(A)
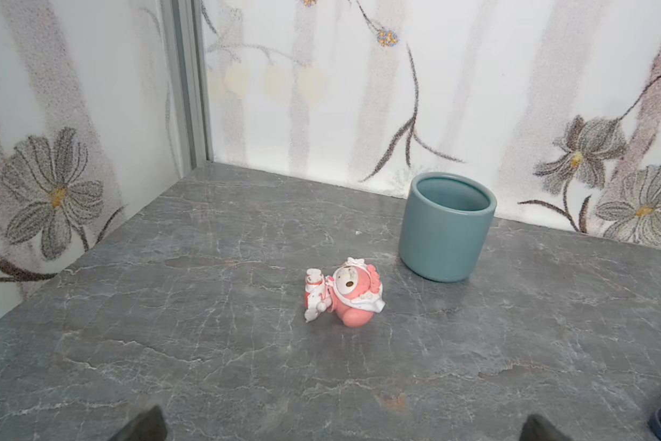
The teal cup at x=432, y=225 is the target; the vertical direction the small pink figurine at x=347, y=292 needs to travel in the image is up.
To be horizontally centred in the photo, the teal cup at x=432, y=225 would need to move left.
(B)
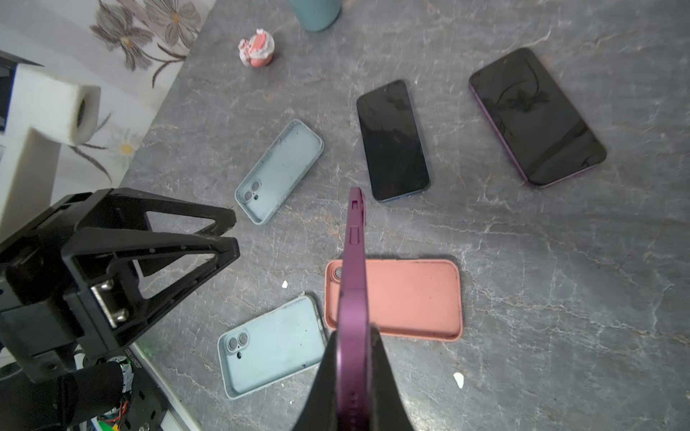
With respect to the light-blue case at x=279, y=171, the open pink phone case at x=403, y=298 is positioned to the right in the frame.
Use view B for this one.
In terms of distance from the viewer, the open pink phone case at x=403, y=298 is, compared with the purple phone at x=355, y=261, farther.
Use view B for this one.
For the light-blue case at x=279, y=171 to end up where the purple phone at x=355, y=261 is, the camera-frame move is 11.2 centimeters to the right, 6.7 centimeters down and 28.0 centimeters back.
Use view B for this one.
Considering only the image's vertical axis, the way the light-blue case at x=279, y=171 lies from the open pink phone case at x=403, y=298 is up.
